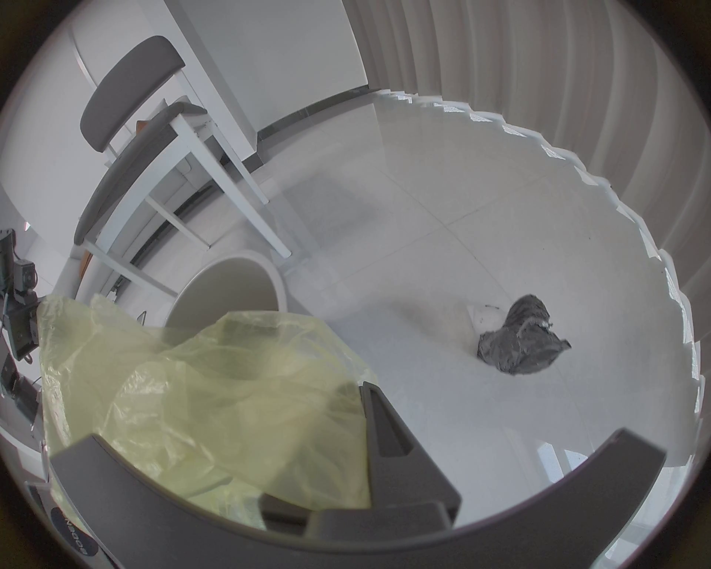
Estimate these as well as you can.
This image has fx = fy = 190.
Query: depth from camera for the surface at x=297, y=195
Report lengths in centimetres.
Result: Close to 68.7 centimetres.
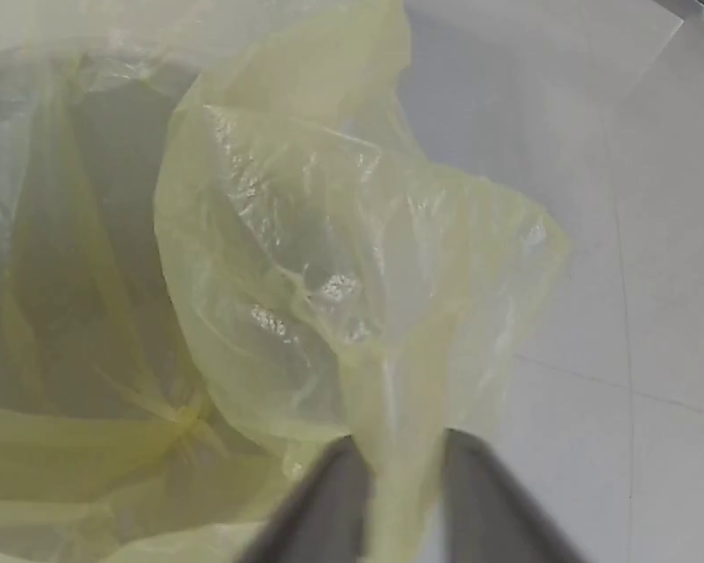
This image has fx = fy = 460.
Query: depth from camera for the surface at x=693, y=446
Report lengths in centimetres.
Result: Close to 42.4 centimetres.
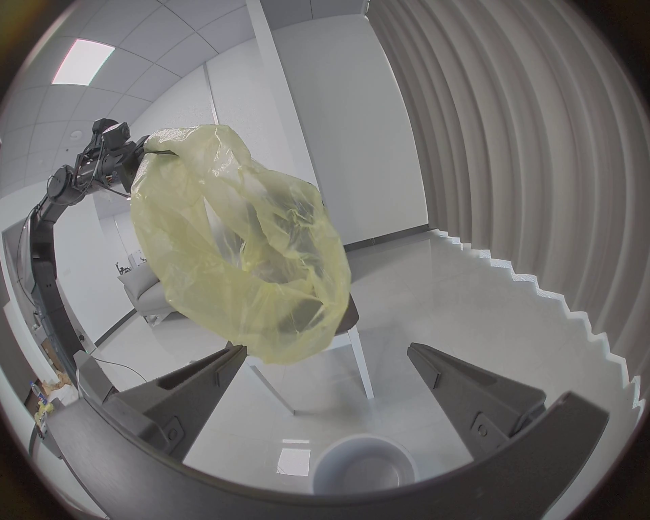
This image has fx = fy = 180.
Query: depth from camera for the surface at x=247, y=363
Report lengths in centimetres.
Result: Close to 43.9 centimetres.
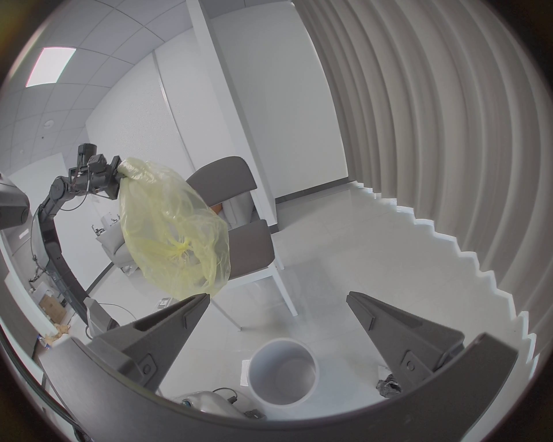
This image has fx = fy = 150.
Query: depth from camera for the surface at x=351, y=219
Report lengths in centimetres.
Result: Close to 130.9 centimetres.
